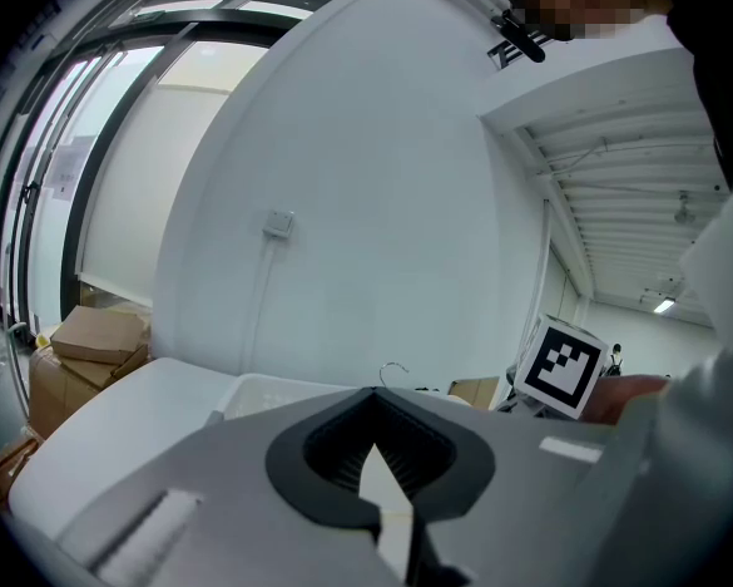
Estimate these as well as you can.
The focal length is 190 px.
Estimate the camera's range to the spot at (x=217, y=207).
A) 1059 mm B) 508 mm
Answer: B)
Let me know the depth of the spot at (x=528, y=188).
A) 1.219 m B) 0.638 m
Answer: A)
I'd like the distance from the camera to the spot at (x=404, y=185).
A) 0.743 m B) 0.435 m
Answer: A)
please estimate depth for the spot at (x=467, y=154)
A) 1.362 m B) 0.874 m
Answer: B)
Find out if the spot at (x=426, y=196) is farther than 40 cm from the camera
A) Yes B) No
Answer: A)
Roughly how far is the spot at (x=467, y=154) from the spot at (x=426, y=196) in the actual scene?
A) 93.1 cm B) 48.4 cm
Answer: B)
